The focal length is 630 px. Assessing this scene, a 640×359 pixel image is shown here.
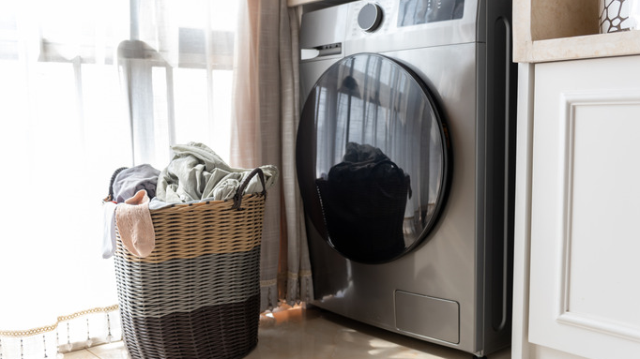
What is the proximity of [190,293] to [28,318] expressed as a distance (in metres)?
0.42

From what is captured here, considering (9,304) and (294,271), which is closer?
(9,304)

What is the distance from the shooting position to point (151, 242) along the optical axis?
1440mm

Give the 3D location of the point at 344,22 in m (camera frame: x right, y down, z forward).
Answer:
(0.07, -0.43, 1.75)

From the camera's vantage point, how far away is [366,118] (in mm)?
1656

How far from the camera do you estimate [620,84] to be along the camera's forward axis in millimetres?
1236

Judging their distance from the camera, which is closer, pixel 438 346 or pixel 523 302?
pixel 523 302

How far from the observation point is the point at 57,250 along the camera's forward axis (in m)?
1.63

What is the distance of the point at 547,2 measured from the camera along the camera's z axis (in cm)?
139

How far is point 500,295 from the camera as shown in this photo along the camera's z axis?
1.58 meters

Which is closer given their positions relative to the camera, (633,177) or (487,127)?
(633,177)

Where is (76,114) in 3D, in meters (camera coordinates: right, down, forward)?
(-0.63, -0.17, 1.64)

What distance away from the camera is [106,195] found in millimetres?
1701

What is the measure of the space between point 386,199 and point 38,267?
898 millimetres

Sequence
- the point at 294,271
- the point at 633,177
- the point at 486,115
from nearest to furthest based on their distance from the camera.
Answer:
the point at 633,177 → the point at 486,115 → the point at 294,271

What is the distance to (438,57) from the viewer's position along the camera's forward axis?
1.51 meters

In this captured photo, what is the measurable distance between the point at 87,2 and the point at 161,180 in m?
0.50

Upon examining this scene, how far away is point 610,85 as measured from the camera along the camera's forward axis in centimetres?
125

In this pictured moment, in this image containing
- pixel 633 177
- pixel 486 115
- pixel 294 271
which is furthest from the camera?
pixel 294 271

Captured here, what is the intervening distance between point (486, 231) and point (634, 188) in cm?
37

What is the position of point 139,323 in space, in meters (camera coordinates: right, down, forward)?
(-0.44, 0.35, 1.54)

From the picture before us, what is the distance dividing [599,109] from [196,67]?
3.61ft

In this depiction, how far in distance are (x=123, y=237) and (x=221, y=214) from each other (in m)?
0.23
